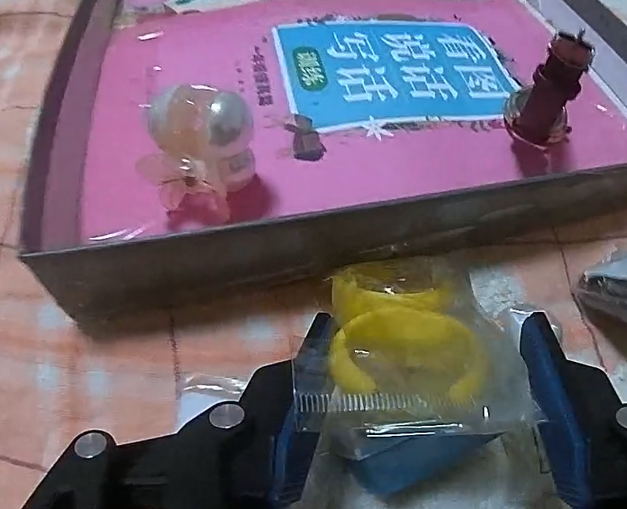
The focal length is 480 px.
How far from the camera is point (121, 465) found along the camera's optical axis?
7.7cm

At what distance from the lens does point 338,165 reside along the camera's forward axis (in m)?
0.187

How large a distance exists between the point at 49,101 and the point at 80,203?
0.041 meters

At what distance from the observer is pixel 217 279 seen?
0.477 feet

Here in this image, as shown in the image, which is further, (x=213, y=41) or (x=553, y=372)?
(x=213, y=41)

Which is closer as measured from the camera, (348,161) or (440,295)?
(440,295)

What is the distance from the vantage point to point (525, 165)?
7.65 inches

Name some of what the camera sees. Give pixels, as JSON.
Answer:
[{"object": "bagged yellow bangles", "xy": [405, 356]}]

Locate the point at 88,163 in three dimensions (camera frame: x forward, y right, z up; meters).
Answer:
(0.182, -0.097, 0.035)

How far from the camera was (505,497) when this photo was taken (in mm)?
128

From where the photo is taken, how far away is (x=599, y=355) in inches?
6.05

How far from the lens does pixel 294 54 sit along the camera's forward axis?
0.222 metres

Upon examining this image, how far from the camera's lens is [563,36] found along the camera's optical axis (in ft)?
0.446

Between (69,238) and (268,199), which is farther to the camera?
(268,199)

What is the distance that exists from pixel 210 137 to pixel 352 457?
0.101 m

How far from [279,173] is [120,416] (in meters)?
0.107

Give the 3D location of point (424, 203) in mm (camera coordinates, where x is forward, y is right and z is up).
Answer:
(135, 32, 15)
